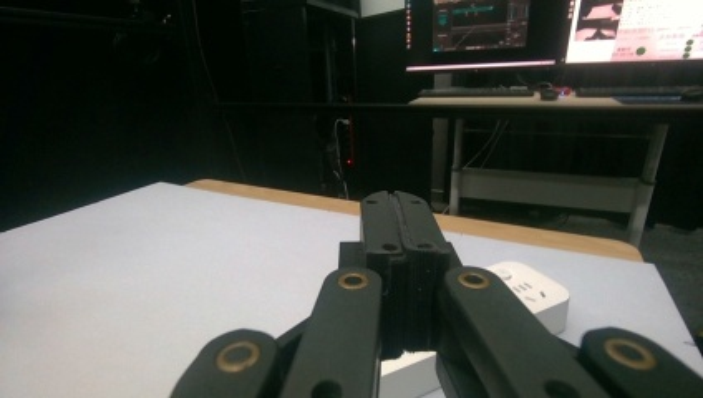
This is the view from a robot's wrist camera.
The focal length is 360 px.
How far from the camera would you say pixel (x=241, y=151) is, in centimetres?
roughly 163.6 cm
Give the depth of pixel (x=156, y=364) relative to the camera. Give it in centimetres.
roughly 27.4 cm
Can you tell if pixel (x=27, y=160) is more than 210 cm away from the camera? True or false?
false
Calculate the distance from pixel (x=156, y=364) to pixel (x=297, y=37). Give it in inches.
roughly 63.8 in
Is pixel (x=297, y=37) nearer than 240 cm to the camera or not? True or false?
true
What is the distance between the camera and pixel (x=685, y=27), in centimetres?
roughly 127.8 cm
